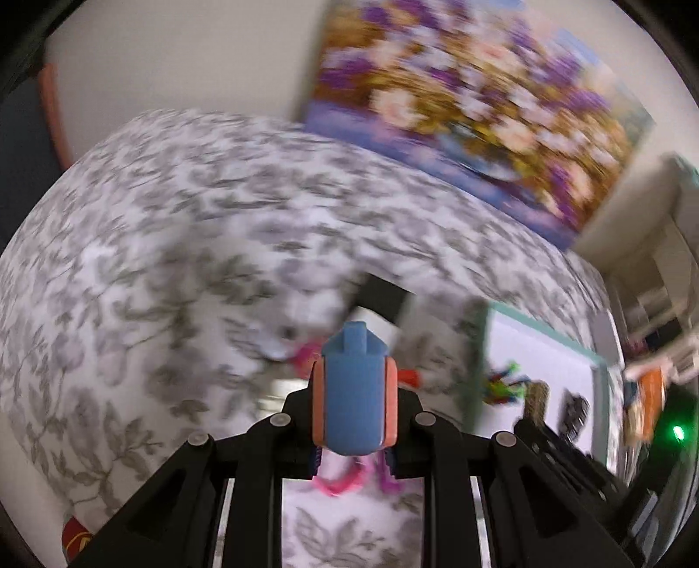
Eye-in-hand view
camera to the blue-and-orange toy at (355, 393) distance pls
0.072 m
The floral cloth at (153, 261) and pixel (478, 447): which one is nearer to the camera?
pixel (478, 447)
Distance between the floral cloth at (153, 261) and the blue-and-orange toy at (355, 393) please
0.286 m
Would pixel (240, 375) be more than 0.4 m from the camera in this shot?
no
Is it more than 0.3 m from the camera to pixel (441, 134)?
yes
